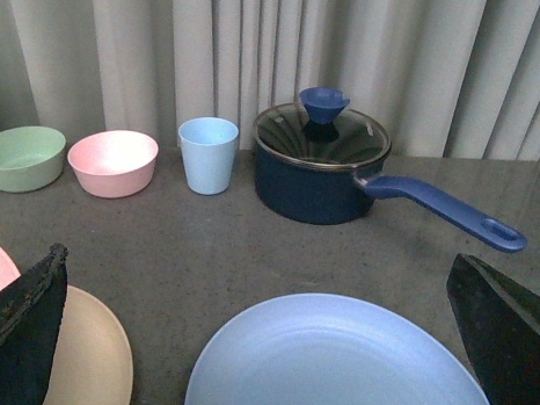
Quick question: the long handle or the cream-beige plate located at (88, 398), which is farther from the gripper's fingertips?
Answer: The long handle.
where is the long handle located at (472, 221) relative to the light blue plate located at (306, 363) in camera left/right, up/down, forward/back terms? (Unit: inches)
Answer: Right by 6 inches / up by 5 inches / forward by 1 inch.
